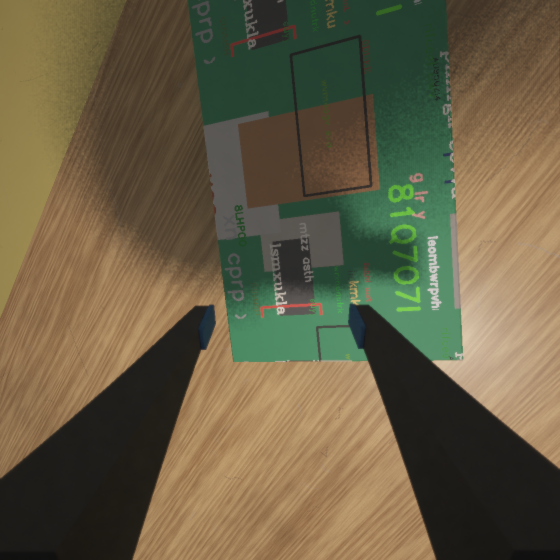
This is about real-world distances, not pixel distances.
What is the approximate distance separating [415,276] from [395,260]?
1.0 centimetres

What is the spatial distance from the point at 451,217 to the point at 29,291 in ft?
0.87

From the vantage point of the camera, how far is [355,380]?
0.566 feet

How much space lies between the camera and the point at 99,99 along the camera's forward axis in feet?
0.62

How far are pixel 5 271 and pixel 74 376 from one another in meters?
0.09

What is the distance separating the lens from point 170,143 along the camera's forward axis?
7.19 inches

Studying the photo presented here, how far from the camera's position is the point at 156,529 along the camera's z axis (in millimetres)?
223

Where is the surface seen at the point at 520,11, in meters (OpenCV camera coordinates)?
(0.102, -0.113, 0.134)

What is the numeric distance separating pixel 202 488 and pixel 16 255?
0.674ft

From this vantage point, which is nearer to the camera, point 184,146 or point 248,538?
point 184,146

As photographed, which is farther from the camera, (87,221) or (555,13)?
(87,221)

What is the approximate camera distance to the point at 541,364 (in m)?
0.15

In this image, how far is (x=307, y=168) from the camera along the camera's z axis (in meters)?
0.14

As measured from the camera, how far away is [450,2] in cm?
14.0

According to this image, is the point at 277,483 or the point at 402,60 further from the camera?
the point at 277,483

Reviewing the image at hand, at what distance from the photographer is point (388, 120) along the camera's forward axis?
125 millimetres

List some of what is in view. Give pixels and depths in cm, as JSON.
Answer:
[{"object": "box", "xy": [330, 172], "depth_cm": 13.3}]

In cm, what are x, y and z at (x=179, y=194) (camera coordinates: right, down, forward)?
(-5.9, -5.0, 18.5)
